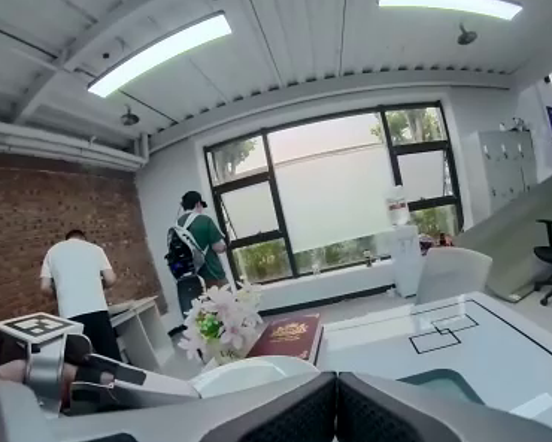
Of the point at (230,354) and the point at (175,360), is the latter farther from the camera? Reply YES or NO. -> YES
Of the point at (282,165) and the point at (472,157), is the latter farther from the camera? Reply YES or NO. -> NO
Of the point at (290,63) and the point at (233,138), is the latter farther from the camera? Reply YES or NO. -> YES
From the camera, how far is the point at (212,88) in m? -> 2.71 m
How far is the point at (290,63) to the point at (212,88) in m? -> 0.95 m
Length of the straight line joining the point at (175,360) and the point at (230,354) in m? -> 2.49 m
